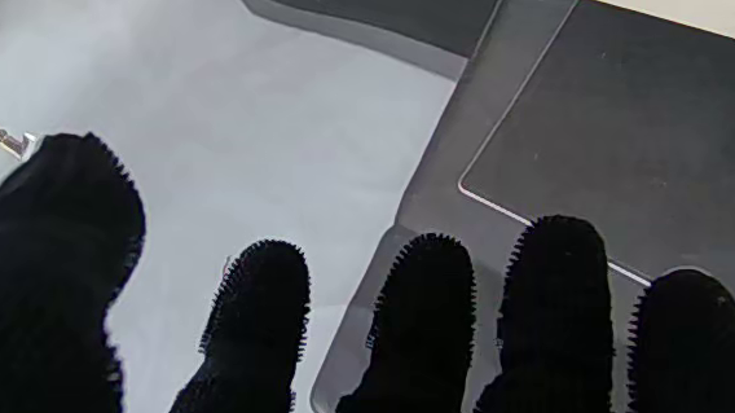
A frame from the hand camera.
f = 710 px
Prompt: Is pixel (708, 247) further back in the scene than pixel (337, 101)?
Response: Nope.

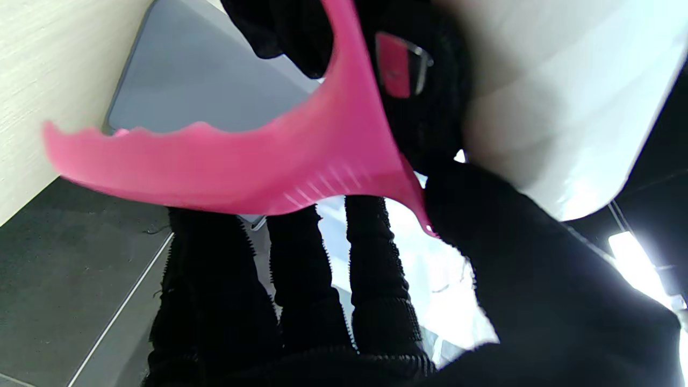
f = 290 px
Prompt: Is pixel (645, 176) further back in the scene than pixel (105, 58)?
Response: Yep.

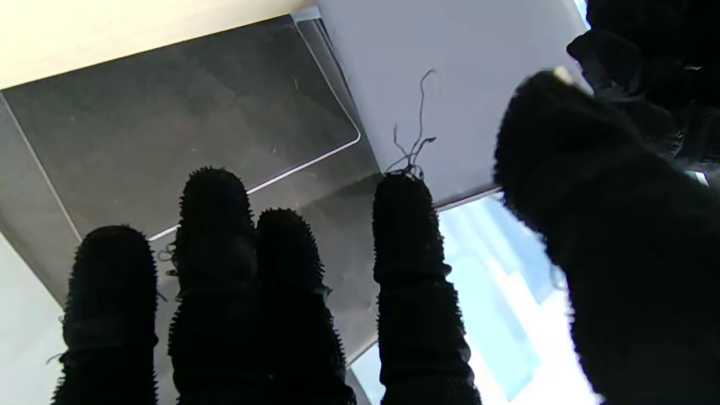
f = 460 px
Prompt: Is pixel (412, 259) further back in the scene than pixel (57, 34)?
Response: Nope.

